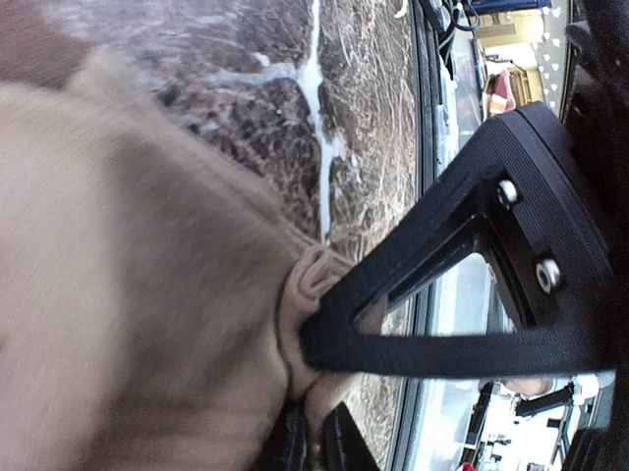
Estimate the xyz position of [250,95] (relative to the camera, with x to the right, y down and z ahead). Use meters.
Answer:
(-0.015, -0.038, 0.084)

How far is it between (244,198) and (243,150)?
0.01m

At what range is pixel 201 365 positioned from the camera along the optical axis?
0.218 ft

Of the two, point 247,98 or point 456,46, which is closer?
point 247,98

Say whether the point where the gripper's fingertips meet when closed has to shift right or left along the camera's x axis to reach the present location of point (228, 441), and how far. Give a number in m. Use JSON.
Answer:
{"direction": "left", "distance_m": 0.021}

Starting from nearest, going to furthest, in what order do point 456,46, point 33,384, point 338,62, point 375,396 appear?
point 33,384 < point 338,62 < point 375,396 < point 456,46

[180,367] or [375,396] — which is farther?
[375,396]

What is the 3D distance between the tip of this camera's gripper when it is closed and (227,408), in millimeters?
31

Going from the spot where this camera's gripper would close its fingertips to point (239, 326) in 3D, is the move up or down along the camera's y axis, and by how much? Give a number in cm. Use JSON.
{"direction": "up", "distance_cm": 3.1}

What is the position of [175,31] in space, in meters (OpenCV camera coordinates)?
(-0.030, -0.047, 0.063)

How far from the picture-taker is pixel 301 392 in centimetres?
8.3

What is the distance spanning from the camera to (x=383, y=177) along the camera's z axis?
0.511 feet

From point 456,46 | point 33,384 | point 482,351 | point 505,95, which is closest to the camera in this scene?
point 33,384

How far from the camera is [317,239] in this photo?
110mm

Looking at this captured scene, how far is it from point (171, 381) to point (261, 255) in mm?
38

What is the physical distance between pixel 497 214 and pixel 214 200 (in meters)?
0.07

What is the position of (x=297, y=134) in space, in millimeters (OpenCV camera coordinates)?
(-3, -32, 101)

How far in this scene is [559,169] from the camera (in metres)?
0.06

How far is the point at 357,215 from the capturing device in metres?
0.13

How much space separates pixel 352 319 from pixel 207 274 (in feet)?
0.12

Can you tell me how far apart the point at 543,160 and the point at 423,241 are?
35 mm

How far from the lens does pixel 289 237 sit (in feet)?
0.31

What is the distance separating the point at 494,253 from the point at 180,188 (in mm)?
84

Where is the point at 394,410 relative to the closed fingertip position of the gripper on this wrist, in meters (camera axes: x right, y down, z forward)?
(0.051, 0.053, 0.091)

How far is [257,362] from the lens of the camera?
0.08m

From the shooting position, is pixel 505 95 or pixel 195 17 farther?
pixel 505 95

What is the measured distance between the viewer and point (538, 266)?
0.202 ft
